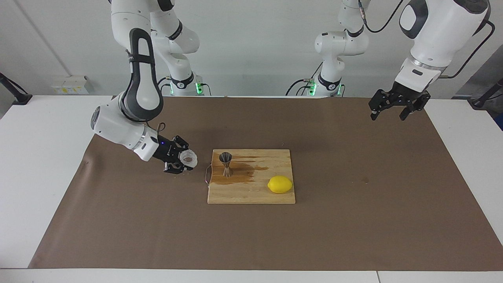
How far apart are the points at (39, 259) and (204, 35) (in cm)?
143.5
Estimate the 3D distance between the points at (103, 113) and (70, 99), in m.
0.763
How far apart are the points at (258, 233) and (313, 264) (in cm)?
20.4
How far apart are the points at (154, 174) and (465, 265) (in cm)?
115.1
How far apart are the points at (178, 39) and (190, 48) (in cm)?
6.0
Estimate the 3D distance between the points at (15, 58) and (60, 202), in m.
1.544
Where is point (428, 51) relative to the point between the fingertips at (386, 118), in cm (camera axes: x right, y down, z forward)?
-2.2, -12.6, -20.5
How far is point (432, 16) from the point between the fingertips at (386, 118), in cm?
29.8
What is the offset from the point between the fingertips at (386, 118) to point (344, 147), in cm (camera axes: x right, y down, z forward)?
0.0, 10.0, 32.7
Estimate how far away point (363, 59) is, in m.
1.825
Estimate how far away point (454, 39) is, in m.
0.490
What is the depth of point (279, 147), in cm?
106.6
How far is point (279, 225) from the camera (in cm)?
86.5
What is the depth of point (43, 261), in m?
0.788
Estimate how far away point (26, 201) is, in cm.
90.6
